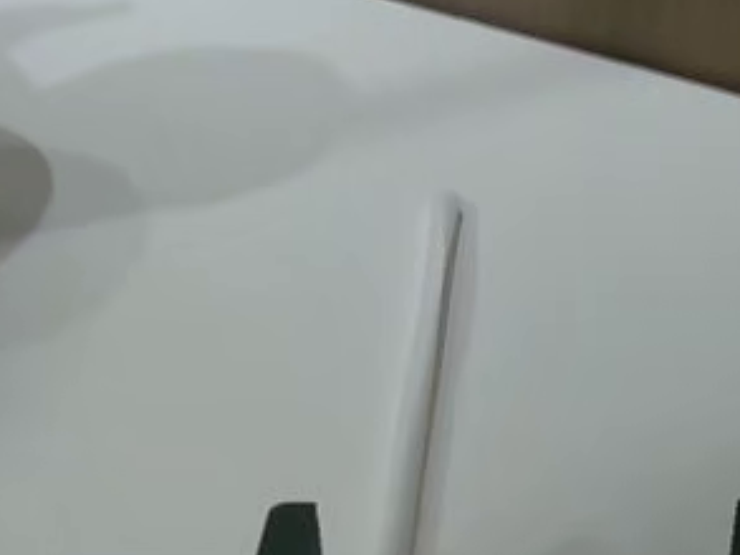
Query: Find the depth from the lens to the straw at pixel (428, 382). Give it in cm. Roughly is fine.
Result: 25
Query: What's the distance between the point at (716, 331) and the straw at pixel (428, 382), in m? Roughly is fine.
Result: 0.08
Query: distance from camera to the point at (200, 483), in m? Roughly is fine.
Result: 0.23
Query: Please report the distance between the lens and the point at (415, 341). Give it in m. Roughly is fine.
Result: 0.26
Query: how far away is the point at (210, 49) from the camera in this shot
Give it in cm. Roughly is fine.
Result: 37
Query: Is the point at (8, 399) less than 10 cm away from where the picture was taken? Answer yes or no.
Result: no
